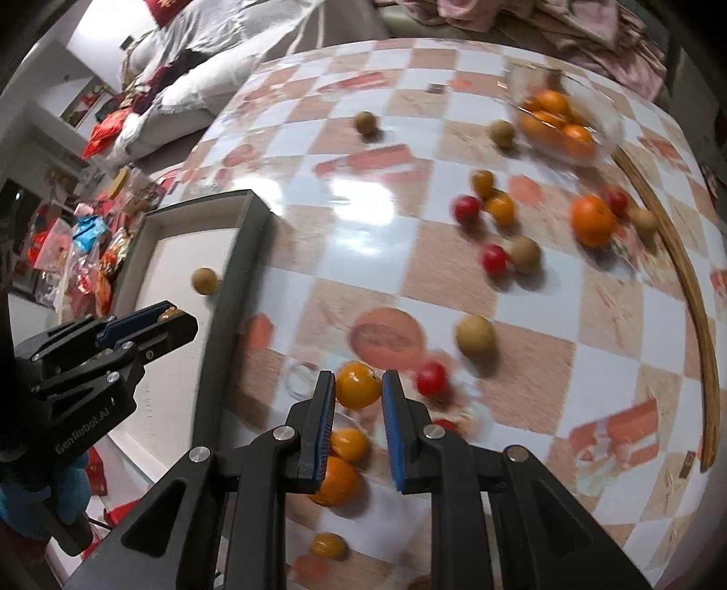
> Distance between the checkered table @ <522, 408> and the shallow tray @ <236, 253> please
23.5 cm
> What distance is the shallow tray @ <236, 253> from the camera at?
20.7 cm
> Tell me how far into the scene the checkered table @ <522, 408> sits, measured from the camera.
14.6 cm
> Is the spot at <428, 435> nearer than 3.5 cm to the camera or not? Reply YES or NO.
NO
